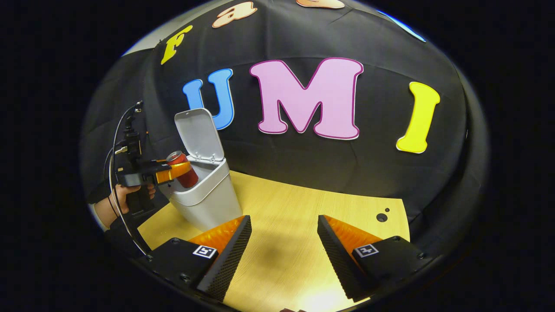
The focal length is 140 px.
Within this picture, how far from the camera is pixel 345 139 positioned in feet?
1.371

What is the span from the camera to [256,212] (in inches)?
21.06

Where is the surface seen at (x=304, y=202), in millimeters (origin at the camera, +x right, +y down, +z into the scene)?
(111, 212, 571)

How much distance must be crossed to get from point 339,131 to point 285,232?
1.432ft

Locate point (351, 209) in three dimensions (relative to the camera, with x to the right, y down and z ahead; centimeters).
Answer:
(30.9, 23.9, 50.1)

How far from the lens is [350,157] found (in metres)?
0.451

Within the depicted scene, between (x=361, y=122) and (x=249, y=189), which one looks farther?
(x=249, y=189)

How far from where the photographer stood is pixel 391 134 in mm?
335

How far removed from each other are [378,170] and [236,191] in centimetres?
65.2

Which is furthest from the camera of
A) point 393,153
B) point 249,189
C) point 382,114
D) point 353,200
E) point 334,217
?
point 249,189

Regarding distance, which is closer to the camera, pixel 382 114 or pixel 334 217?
pixel 382 114

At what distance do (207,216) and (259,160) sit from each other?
380mm

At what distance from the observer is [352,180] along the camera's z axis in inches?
20.23

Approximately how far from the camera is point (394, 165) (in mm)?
387

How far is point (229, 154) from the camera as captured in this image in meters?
0.701

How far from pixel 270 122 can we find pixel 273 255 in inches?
20.85

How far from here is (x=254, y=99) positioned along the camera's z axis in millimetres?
453
